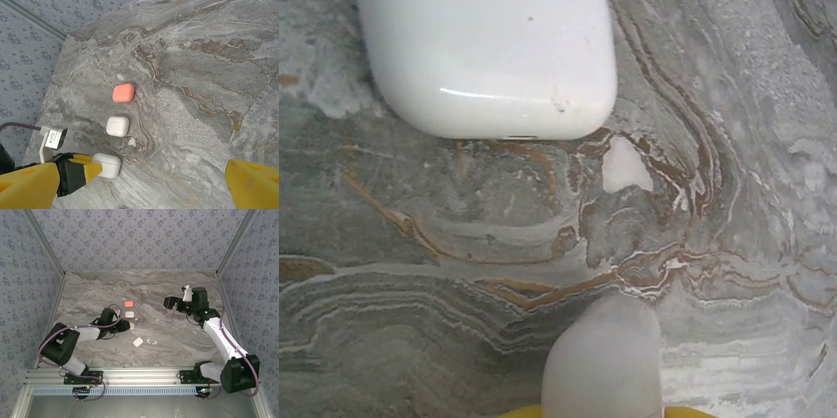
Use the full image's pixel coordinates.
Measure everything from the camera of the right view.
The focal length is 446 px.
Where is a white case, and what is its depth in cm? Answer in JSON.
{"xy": [493, 62], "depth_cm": 8.9}
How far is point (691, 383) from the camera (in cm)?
15.4
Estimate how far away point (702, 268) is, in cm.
16.1
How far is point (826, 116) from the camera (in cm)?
23.7
